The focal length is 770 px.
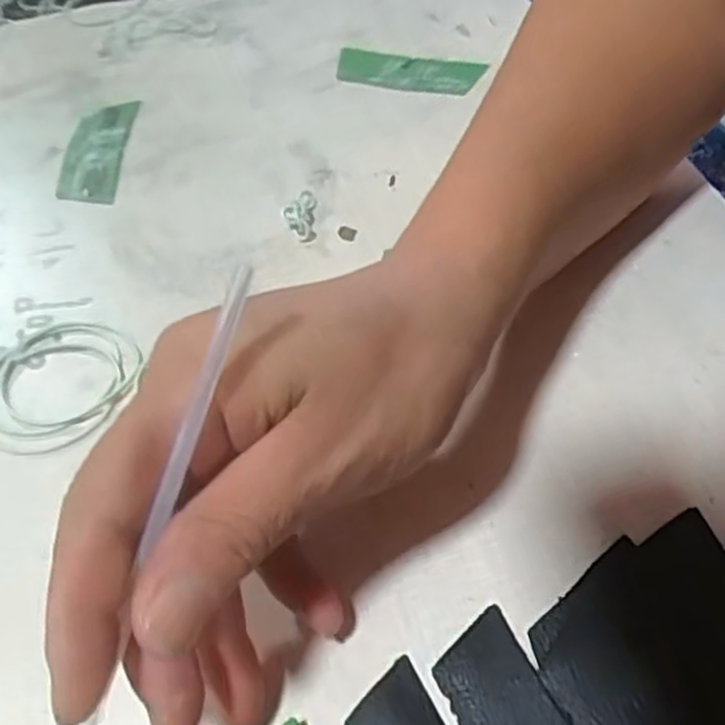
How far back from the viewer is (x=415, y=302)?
19.5 centimetres

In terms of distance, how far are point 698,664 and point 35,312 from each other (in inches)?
10.40

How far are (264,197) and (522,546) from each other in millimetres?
196

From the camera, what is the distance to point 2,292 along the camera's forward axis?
317 mm

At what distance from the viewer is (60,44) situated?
434 mm

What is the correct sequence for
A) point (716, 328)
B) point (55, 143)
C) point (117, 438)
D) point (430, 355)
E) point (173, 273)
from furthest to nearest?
1. point (55, 143)
2. point (173, 273)
3. point (716, 328)
4. point (430, 355)
5. point (117, 438)

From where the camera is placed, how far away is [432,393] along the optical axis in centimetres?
19.0

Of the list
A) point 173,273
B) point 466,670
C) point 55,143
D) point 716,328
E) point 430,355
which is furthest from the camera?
point 55,143

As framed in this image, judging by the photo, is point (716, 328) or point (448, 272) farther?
point (716, 328)

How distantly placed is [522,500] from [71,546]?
0.139 m

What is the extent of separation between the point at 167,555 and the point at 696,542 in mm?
153

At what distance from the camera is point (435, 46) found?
16.09 inches

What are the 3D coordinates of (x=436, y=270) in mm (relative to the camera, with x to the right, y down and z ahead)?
(20, -24, 206)

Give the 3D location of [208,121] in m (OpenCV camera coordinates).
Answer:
(-0.076, -0.119, 0.381)

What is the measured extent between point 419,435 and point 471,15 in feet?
1.034

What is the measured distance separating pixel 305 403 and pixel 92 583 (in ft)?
0.196

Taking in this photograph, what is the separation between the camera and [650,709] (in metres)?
0.200

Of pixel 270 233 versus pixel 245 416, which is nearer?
pixel 245 416

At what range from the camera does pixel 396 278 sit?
200mm

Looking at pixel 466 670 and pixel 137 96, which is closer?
pixel 466 670

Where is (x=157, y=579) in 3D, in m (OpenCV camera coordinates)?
(-0.044, 0.047, 0.165)

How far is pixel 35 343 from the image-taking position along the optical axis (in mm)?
299

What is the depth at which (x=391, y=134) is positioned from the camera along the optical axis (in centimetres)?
36.3
